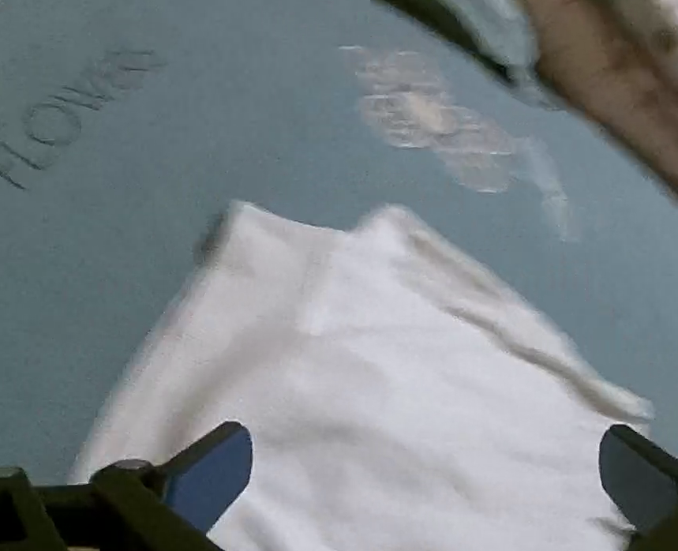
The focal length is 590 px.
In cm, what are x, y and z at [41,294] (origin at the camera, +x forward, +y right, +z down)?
(19.8, -11.1, 0.6)

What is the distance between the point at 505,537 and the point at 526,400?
7.7 centimetres

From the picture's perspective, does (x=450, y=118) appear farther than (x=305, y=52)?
Yes

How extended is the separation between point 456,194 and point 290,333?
205 millimetres

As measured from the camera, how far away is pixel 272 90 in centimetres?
35.4

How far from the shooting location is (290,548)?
171 millimetres

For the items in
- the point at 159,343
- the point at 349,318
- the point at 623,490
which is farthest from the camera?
the point at 349,318

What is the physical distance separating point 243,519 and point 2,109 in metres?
0.209

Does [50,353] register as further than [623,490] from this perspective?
Yes

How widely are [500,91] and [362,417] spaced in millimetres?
442

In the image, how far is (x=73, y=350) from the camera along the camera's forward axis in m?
0.193

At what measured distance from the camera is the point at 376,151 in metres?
0.370

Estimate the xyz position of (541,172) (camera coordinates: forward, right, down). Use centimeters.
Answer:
(48.8, 17.4, -9.1)

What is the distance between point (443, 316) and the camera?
27.6cm

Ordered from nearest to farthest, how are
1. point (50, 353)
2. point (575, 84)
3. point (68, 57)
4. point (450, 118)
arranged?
1. point (50, 353)
2. point (68, 57)
3. point (450, 118)
4. point (575, 84)

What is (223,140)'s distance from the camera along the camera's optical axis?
302 mm

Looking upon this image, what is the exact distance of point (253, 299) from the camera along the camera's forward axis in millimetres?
233

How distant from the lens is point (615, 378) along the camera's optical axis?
1.158 ft

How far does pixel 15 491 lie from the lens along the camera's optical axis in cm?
8.3

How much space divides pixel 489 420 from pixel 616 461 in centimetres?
12.9

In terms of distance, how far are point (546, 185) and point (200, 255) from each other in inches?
13.08

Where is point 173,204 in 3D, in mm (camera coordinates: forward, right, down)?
(258, -75, -32)

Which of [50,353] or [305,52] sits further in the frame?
[305,52]
